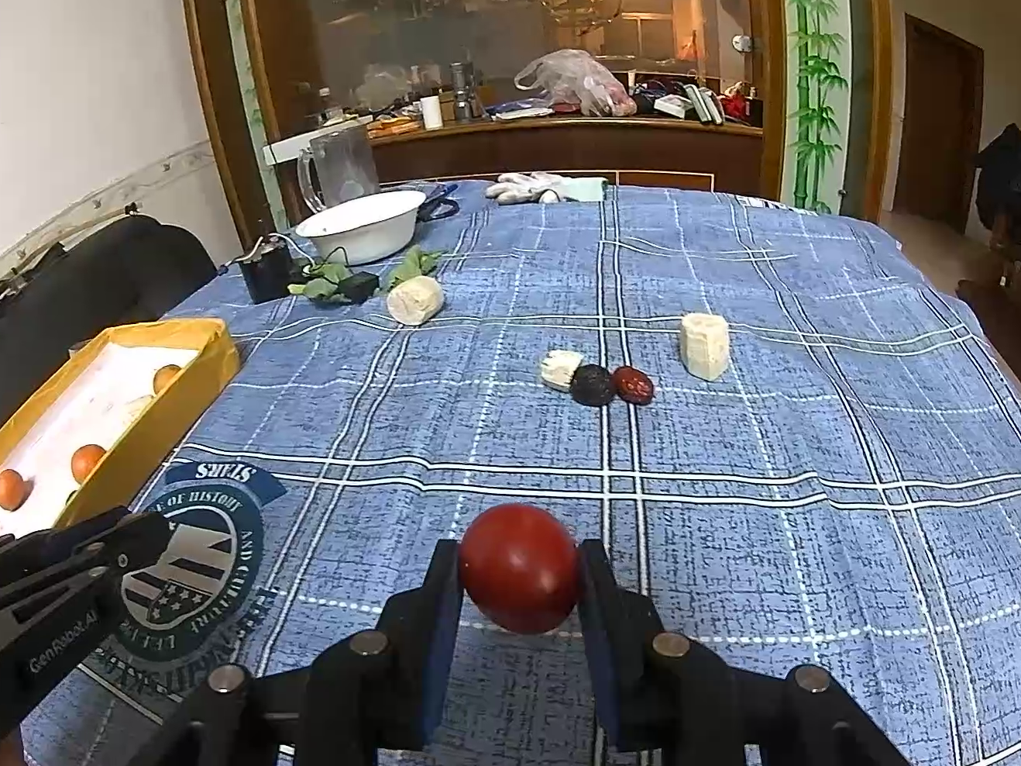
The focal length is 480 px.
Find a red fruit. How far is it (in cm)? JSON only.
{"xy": [520, 567], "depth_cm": 9.2}
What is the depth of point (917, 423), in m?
0.209
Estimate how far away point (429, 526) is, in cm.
20.0
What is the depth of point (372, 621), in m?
0.167
